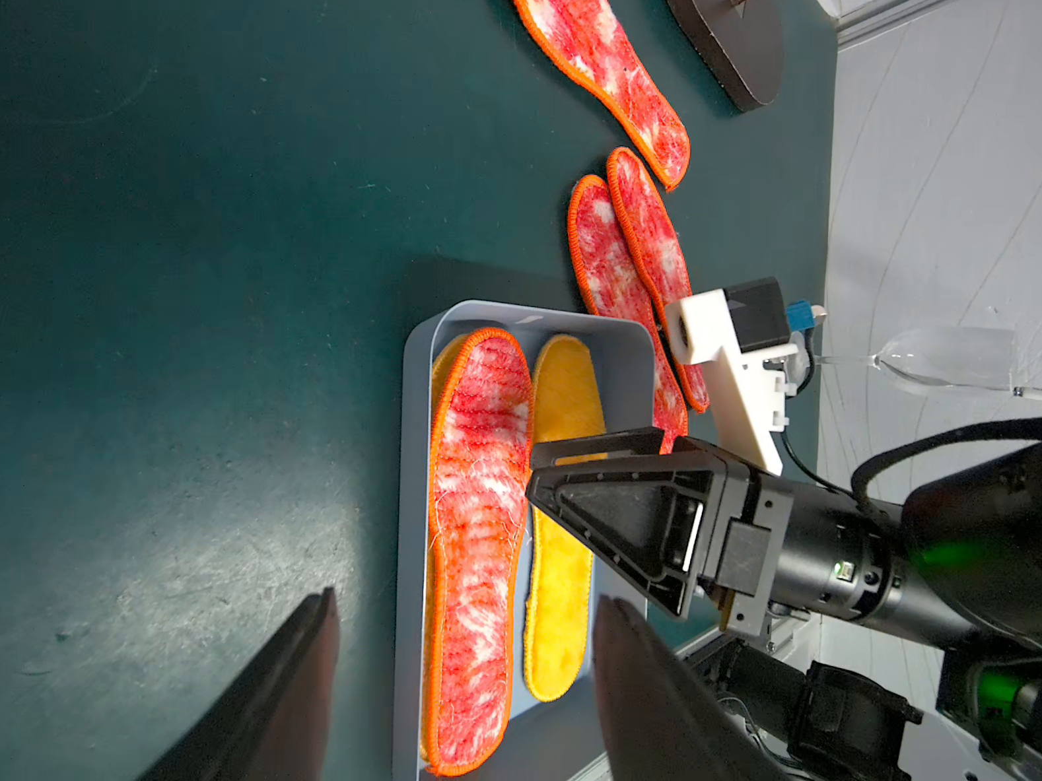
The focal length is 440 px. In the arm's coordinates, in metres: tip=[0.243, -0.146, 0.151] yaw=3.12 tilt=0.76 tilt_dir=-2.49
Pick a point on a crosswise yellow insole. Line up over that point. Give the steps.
Crosswise yellow insole: at (570, 410)
Spot straight below the gripper: (289, 481)
Error right in the picture ≈ 0.182 m
Error up in the picture ≈ 0.021 m
Picture right, in the arm's axes = (cos(yaw), sin(yaw)) = (cos(3.12), sin(3.12)) = (-1.000, 0.022)
Picture up, in the arm's axes = (-sin(yaw), cos(yaw)) = (-0.022, -1.000)
Move = error right · picture right + error up · picture up = 0.182 · (-1.000, 0.022) + 0.021 · (-0.022, -1.000) = (-0.182, -0.017) m
Goal = tip + move = (0.243, -0.146) + (-0.182, -0.017) = (0.061, -0.163) m
Length of the move = √((-0.182)² + (-0.017)²) = 0.183 m
Lined up to begin with (within 0.02 m)? 0.183 ≥ 0.02, so no
